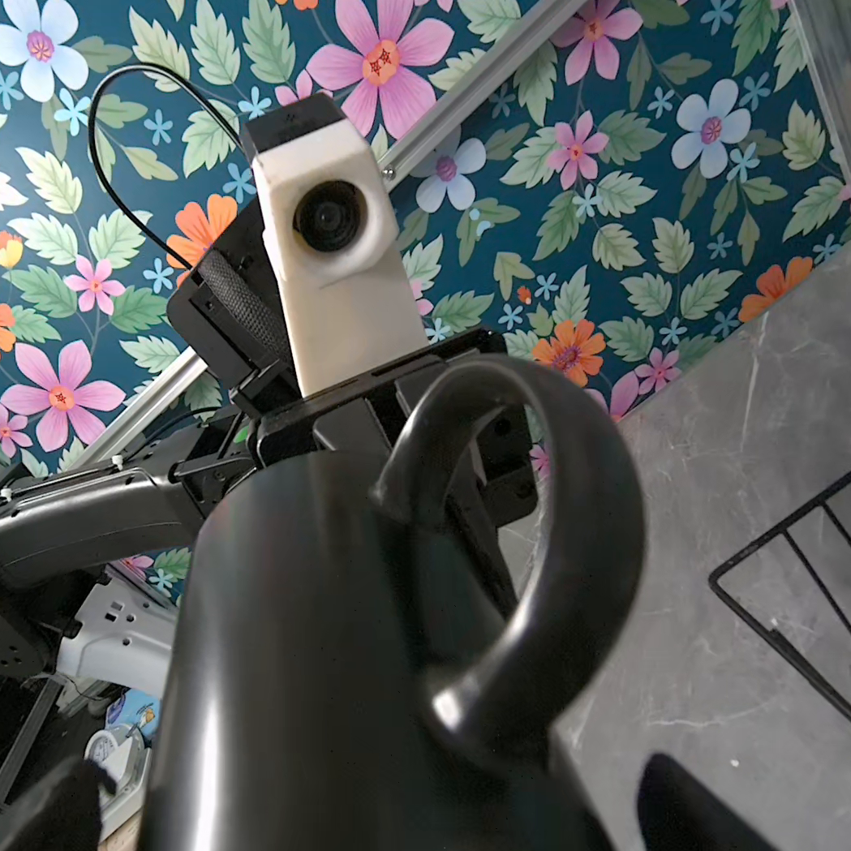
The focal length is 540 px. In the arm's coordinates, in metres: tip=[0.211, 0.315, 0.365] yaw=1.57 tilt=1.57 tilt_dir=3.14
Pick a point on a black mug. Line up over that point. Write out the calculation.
Black mug: pixel (367, 829)
Where the gripper would land: below the image
Error right in the image ≈ 0.017 m
Error up in the image ≈ -0.024 m, after correcting for the viewing angle (in raw pixels, the point is above the landing spot)
Image right, in the arm's axes = (cos(yaw), sin(yaw)) = (cos(1.57), sin(1.57)) = (0.001, 1.000)
Image up, in the arm's axes = (-sin(yaw), cos(yaw)) = (-1.000, 0.001)
Move = error right · image right + error up · image up = 0.017 · (0.001, 1.000) + (-0.024) · (-1.000, 0.001) = (0.024, 0.017) m
Target = tip + move = (0.211, 0.315) + (0.024, 0.017) = (0.235, 0.332) m
Distance to move = √(0.024² + 0.017²) = 0.029 m
Lined up before the move (within 0.02 m)? 0.029 ≥ 0.02, so no
